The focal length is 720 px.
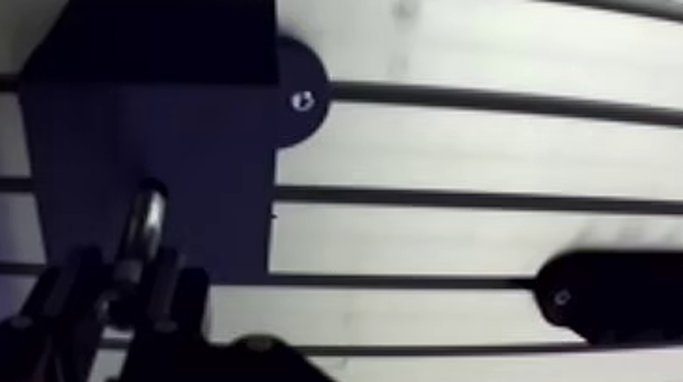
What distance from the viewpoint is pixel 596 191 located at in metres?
0.318

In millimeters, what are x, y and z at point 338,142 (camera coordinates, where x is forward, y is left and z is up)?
(290, 1, 20)

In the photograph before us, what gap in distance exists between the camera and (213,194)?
0.213 metres

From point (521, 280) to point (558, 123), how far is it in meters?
0.094

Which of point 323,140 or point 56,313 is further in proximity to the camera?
point 323,140

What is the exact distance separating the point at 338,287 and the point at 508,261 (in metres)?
0.083

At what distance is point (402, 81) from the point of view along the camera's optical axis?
0.904ft

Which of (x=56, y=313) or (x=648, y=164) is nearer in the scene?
(x=56, y=313)

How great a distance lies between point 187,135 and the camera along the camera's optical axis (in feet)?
0.656

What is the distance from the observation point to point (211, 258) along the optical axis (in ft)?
0.745

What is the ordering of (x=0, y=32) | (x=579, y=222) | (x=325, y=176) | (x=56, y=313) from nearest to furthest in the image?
(x=56, y=313) < (x=0, y=32) < (x=325, y=176) < (x=579, y=222)

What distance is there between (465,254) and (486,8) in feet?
0.402

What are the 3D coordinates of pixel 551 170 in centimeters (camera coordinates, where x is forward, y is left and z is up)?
(30.9, -9.3, 0.9)

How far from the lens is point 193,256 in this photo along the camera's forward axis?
22.5 centimetres

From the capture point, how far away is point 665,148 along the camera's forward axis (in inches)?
12.15

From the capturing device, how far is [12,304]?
0.326 meters

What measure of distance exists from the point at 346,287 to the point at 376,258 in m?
0.023

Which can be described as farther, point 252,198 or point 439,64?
point 439,64

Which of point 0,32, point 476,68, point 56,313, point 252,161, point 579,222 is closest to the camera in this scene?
point 56,313

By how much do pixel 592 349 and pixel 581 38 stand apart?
20.0 cm

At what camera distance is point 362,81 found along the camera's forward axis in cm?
27.4

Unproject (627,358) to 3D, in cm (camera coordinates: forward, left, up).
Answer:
(40.1, -17.5, -9.9)

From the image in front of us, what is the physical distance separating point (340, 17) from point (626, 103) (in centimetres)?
13.4
